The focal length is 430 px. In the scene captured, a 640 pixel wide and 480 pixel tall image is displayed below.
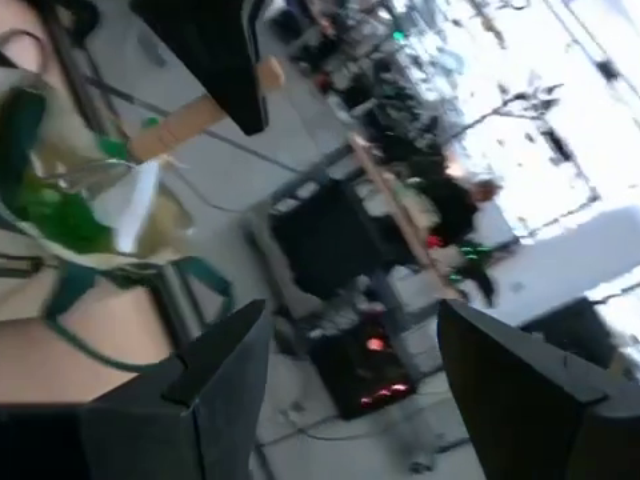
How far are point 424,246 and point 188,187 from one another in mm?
1379

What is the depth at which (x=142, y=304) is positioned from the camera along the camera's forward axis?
460 millimetres

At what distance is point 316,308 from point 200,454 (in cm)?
250.9

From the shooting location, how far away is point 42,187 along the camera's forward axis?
0.32 m

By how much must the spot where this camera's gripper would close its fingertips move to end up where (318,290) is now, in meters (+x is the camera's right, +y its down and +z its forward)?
(-0.021, 0.268, 2.362)

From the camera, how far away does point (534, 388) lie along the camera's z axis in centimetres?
6.7

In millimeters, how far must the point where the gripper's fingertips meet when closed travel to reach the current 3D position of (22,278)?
240

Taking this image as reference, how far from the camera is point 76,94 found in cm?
53.7

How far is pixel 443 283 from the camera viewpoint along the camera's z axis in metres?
2.44

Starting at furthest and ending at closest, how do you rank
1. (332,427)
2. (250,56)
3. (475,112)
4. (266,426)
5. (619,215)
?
(475,112) > (619,215) > (332,427) > (266,426) > (250,56)

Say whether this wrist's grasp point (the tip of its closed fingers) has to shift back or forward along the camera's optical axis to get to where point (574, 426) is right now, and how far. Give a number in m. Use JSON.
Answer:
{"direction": "back", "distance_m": 0.050}

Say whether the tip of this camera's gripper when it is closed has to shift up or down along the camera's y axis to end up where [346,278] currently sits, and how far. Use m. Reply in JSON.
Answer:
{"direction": "down", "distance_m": 0.195}

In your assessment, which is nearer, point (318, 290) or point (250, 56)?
point (250, 56)

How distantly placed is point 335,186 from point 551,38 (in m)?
2.78

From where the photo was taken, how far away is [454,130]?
412.2cm

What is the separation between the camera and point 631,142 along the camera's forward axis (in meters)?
3.43

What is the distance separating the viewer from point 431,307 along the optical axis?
2655 mm

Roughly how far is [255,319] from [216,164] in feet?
9.23

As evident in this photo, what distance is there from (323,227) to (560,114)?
2559 millimetres

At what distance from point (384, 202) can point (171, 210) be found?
94.67 inches

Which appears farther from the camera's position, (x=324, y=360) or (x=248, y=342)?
(x=324, y=360)

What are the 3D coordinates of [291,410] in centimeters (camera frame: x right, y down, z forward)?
(-14.2, 83.7, 210.3)

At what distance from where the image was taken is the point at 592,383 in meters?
0.06

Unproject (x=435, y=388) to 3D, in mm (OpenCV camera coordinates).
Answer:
(826, 1068, 3089)

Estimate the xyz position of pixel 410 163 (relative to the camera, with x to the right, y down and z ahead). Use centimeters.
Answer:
(63.9, -54.6, 307.7)

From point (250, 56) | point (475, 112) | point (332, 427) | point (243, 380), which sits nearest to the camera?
point (243, 380)

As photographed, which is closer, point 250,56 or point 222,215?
point 250,56
